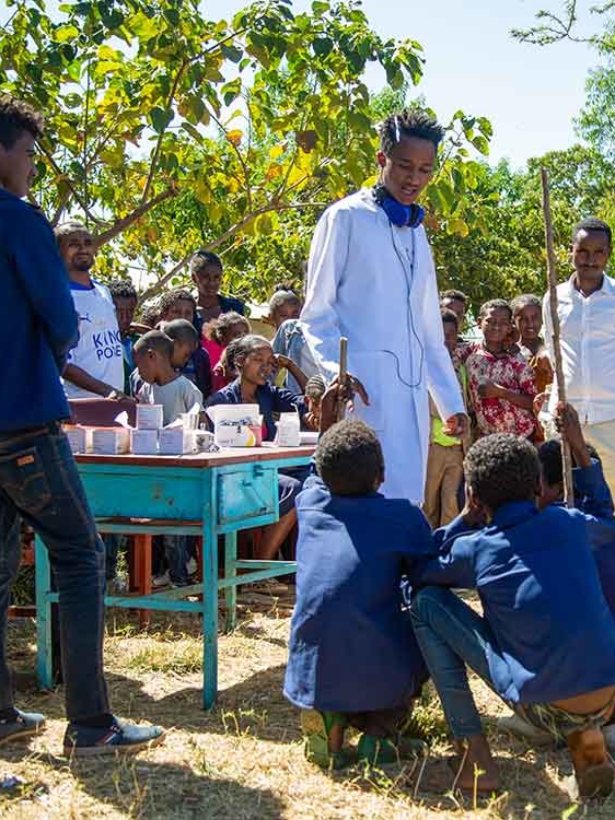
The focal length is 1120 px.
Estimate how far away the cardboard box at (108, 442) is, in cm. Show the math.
Edges: (90, 441), (130, 441)
Actual span: about 15.9 cm
Apparent span = 130 - 90 = 40 px
Depth = focal length * actual span / apparent span = 1120 * 15.9 / 40 = 445.2 cm
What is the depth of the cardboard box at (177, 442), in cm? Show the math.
Edges: (158, 440), (196, 440)
Actual span: about 15.2 cm
Apparent span = 196 - 158 = 38 px
Depth = focal length * actual span / apparent span = 1120 * 15.2 / 38 = 448.0 cm
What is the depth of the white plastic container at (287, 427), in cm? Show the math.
Edges: (287, 412), (287, 446)
Actual span: about 16.3 cm
Apparent span = 446 - 412 = 34 px
Depth = focal length * actual span / apparent span = 1120 * 16.3 / 34 = 536.9 cm
